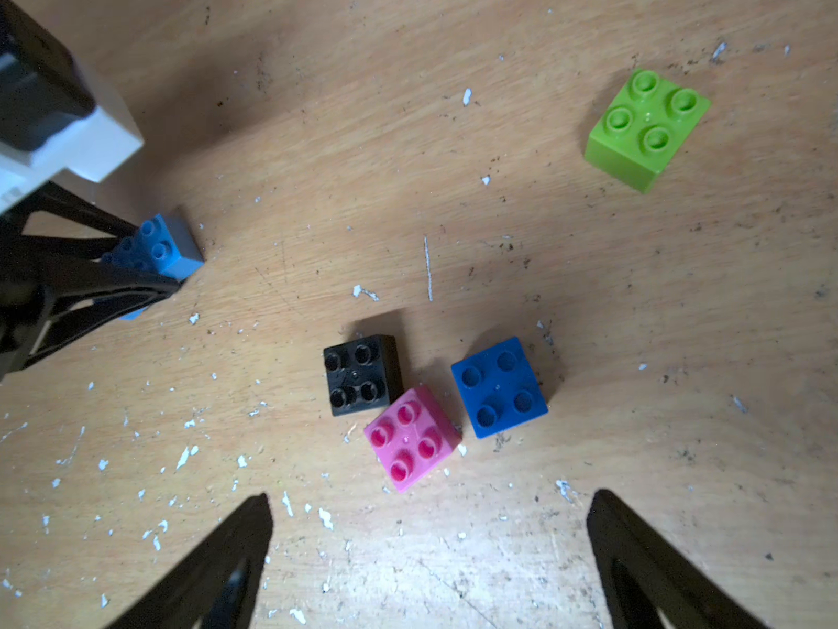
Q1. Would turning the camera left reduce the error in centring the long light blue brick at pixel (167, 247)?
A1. yes

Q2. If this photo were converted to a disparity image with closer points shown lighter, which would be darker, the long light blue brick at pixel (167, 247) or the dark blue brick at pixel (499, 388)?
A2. the long light blue brick

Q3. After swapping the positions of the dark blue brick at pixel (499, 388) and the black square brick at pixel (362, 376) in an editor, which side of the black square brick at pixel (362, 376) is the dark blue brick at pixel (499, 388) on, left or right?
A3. left

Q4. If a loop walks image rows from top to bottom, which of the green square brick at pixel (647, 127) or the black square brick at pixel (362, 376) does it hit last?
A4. the black square brick

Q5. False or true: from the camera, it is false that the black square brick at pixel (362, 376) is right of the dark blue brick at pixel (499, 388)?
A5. true

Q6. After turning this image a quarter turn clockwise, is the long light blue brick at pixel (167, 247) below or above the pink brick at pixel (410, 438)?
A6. above

